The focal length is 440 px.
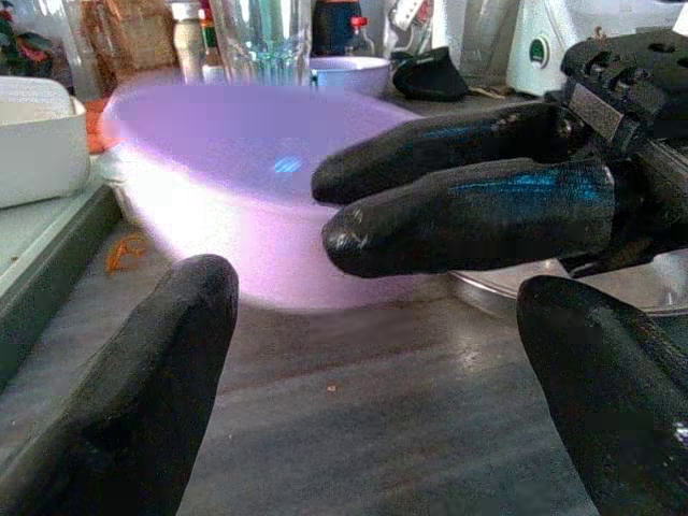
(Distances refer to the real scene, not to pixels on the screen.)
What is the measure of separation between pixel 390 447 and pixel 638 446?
9.5cm

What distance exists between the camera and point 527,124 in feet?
0.439

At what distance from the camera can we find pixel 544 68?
562 millimetres

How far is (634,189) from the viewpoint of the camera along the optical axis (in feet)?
0.347

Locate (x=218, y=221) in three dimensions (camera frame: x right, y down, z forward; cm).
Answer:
(-3.7, -1.0, 12.4)

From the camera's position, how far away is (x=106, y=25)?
1.744ft

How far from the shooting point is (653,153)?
10.1 centimetres

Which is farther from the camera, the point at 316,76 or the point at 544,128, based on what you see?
the point at 316,76

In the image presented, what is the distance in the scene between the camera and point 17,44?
0.485m

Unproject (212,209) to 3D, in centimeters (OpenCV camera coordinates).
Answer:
(-3.8, -1.4, 12.2)

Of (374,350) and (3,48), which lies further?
(3,48)

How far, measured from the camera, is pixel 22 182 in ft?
0.875

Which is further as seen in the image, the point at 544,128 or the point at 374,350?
the point at 374,350

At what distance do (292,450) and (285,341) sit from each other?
5.5 centimetres

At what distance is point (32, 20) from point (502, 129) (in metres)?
0.624

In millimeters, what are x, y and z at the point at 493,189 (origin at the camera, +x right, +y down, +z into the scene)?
(31, -15, 93)

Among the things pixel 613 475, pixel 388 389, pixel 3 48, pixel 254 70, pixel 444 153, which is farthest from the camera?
pixel 3 48

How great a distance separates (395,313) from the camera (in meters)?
0.207

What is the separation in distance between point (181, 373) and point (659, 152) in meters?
0.112

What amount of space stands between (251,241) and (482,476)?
0.336ft

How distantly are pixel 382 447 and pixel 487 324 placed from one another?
82 millimetres

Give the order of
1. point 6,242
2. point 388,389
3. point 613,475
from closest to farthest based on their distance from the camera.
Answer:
point 613,475 < point 388,389 < point 6,242

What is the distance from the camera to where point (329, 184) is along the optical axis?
138 millimetres
